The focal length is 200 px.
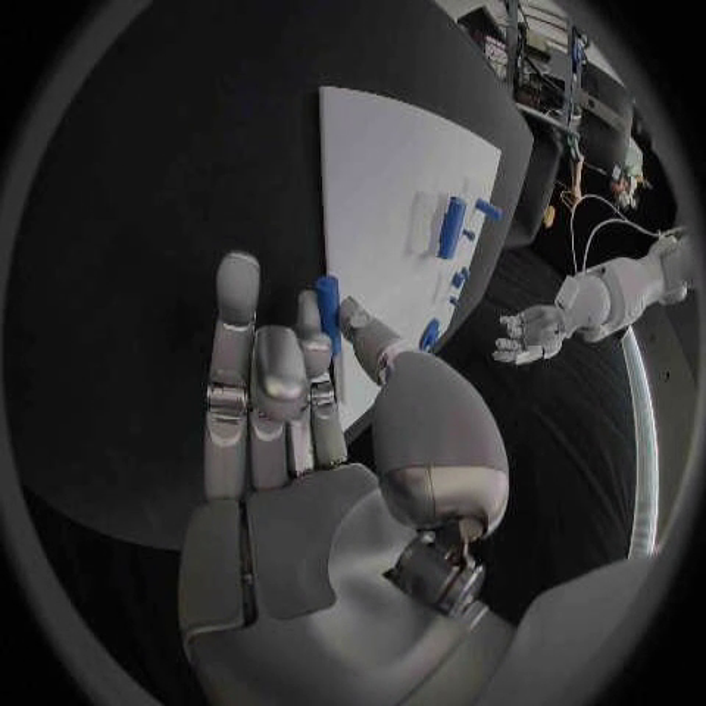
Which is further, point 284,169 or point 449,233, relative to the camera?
point 449,233

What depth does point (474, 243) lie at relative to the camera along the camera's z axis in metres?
0.343

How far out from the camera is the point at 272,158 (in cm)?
8.7

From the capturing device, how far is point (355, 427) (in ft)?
1.386

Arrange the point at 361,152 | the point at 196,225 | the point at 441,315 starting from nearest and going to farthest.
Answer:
the point at 196,225 < the point at 361,152 < the point at 441,315

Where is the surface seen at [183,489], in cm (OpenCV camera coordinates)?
(-19.5, 13.0, 16.7)

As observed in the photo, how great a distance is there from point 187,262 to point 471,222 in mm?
380

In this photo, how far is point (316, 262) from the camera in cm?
14.7

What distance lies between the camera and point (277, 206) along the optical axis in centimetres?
10.6

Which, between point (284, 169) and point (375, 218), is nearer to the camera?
point (284, 169)

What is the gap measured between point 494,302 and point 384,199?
1.702 meters

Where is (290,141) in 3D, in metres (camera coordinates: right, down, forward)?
(-0.033, -0.097, 0.087)

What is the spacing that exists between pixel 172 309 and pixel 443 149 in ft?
0.859

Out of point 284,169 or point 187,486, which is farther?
point 187,486

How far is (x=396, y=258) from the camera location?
20.1cm

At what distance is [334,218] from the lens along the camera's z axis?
0.130m

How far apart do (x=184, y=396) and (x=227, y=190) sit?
12.5 cm

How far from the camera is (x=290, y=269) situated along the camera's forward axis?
13.6 cm

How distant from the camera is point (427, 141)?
0.445 ft

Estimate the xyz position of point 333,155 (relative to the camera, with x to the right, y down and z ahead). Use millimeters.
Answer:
(-9, -100, 102)

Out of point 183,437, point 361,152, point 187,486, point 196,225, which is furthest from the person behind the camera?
point 187,486

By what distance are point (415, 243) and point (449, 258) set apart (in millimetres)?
47

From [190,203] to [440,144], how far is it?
0.717ft
